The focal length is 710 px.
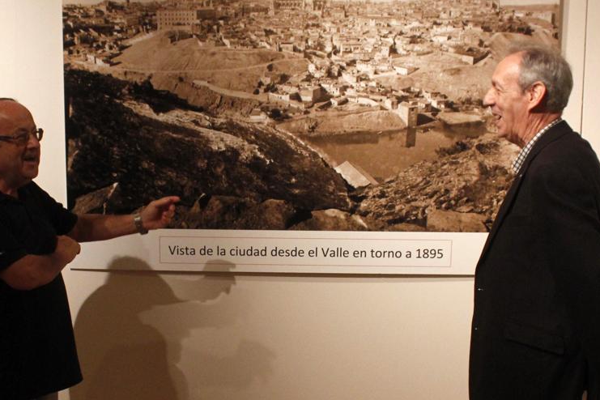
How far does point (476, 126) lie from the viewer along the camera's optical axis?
2.99 m

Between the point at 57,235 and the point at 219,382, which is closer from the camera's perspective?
the point at 57,235

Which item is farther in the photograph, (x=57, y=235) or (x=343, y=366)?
(x=343, y=366)

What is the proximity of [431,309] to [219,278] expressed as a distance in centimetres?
91

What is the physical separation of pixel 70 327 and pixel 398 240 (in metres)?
1.37

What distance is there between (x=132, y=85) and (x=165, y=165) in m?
0.36

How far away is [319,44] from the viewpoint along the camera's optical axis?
296 cm

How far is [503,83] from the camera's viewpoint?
7.23 feet

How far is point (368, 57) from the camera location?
297 cm

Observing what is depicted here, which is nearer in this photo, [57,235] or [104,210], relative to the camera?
[57,235]

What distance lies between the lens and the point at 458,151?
3.00m

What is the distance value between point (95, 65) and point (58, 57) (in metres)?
0.17

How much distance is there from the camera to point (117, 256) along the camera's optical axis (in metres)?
2.99

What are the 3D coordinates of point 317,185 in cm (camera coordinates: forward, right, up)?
(298, 7, 6)

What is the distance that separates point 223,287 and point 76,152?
33.1 inches

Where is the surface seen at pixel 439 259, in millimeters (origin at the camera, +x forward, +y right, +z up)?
(3027, 572, -251)

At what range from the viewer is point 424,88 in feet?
9.79

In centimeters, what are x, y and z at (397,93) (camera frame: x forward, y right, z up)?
(298, 38, 42)

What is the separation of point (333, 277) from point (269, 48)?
981mm

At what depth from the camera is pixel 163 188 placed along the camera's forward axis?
296 cm

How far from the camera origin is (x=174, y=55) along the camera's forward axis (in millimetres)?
2949
